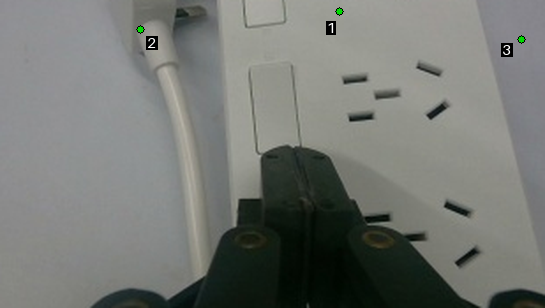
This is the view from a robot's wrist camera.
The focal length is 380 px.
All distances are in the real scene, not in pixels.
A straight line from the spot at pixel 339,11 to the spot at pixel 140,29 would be 0.070m long.
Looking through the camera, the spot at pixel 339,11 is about 0.127m away.
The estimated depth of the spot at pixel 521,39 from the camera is 0.148m.
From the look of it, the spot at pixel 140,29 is 0.135m from the camera.
